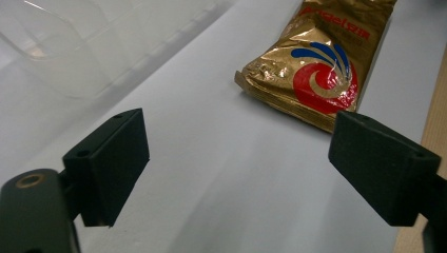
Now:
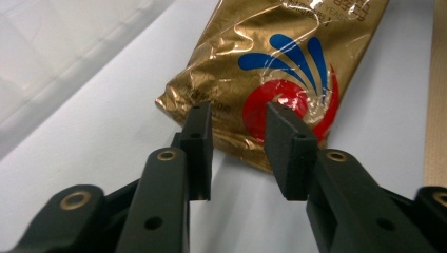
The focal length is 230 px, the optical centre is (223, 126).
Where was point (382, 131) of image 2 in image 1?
[393, 106]
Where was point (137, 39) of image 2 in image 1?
[205, 31]
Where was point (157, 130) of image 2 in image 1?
[223, 92]
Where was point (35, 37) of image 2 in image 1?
[145, 23]
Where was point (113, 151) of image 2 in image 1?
[192, 103]
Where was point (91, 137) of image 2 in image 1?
[176, 93]
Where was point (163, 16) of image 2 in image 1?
[225, 16]
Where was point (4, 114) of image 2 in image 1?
[118, 74]
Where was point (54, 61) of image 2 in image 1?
[150, 42]
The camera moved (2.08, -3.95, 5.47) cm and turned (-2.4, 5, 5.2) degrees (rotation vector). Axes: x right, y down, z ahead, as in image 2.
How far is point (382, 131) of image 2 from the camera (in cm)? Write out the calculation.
Same point in image 1: (393, 106)
Lens distortion: small
Without the rotation = (393, 106) rotated by (2.4, -5, -5.2) degrees = (362, 84)
Parallax in y = 84 - 131 = -47 px
Pixels from centre = 84 - 126 = -42 px
Depth = (focal length · move down - pixels from centre · move ahead) / parallax = (230 · (-3.95) - (-42) · 5.47) / (-47) = (-908.5 - (-229.74)) / (-47) = -678.76 / (-47) = 14.4 cm
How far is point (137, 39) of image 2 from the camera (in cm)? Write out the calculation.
Same point in image 1: (205, 31)
Lens distortion: small
Without the rotation = (205, 31) rotated by (2.4, -5, -5.2) degrees = (175, 21)
Parallax in x = 175 - 137 = 38 px
Pixels from centre = 175 - 223 = -48 px
Depth = (focal length · move right - pixels from centre · move ahead) / parallax = (230 · 2.08 - (-48) · 5.47) / 38 = (478.4 - (-262.56)) / 38 = 740.96 / 38 = 19.5 cm
